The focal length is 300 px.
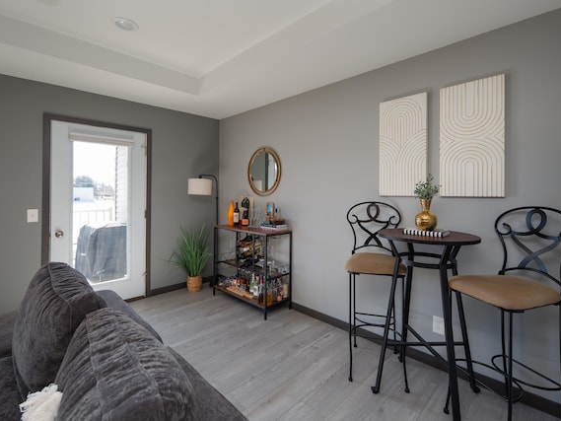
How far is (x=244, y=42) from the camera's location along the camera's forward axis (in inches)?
103

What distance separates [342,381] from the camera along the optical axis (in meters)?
2.10

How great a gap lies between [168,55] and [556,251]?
341 cm

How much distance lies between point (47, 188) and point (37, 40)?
1.38m

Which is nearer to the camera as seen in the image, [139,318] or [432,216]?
[139,318]

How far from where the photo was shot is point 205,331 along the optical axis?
2837 mm

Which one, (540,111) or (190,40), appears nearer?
(540,111)

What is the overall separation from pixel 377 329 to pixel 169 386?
2337mm

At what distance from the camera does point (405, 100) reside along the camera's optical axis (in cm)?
240

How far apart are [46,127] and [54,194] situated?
67 centimetres

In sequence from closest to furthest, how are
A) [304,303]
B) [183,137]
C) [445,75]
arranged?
[445,75]
[304,303]
[183,137]

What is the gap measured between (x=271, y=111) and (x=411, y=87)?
1.70 meters

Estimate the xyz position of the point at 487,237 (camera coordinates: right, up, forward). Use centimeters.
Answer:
(143, -18, 205)

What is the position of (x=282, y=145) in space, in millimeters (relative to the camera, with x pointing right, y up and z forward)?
(24, 767, 3494)

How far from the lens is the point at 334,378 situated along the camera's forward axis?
2140 mm

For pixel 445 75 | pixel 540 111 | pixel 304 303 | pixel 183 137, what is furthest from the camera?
pixel 183 137

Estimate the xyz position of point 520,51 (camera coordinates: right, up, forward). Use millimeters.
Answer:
(1553, 1028, 1917)

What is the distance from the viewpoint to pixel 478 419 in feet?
5.72

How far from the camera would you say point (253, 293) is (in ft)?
11.1

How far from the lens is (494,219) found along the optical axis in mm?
2009

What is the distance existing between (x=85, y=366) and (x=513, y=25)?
2.88 m

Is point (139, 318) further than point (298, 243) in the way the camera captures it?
No

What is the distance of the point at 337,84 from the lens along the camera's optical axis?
2.92m
